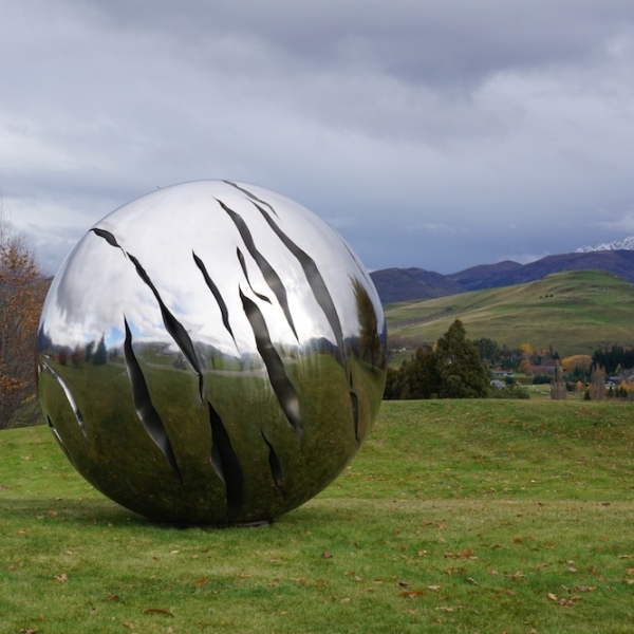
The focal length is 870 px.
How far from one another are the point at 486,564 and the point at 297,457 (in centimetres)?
272

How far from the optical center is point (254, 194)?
1202cm

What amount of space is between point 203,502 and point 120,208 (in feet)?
13.7

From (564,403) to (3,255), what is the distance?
95.1 feet

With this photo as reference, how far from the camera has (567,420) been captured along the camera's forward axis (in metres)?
33.0

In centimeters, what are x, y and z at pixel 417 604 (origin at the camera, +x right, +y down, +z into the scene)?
(104, 298, 905)

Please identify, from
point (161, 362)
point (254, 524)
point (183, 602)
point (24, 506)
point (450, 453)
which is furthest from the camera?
point (450, 453)

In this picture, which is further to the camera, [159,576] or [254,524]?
[254,524]

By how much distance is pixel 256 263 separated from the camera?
1102cm

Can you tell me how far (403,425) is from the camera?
33.8 meters

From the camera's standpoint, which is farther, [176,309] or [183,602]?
[176,309]

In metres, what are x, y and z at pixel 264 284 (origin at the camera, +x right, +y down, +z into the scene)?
(-0.65, -0.40, 10.91)

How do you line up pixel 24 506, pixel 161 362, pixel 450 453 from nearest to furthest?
1. pixel 161 362
2. pixel 24 506
3. pixel 450 453

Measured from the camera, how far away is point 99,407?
1108 centimetres

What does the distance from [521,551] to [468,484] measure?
49.0 feet

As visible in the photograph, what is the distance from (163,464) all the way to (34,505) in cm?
523

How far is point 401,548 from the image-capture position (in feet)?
38.1

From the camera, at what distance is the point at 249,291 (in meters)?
10.8

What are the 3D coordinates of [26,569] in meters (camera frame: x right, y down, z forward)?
(-3.30, 2.86, 9.94)

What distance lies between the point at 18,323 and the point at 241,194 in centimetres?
3843

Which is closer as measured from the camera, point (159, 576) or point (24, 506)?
point (159, 576)

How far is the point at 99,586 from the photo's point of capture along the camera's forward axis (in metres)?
9.34

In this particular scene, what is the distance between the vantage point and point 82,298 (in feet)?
36.9
